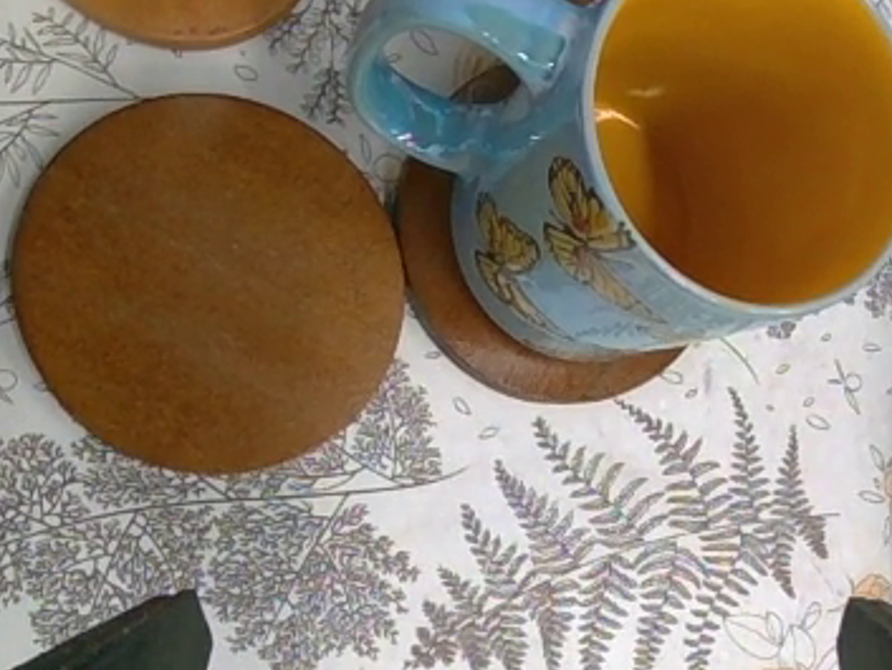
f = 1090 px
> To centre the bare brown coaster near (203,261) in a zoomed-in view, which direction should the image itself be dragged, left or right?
Right.
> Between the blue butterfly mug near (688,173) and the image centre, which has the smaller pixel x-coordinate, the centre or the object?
The centre.
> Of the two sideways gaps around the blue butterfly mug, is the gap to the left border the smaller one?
No.
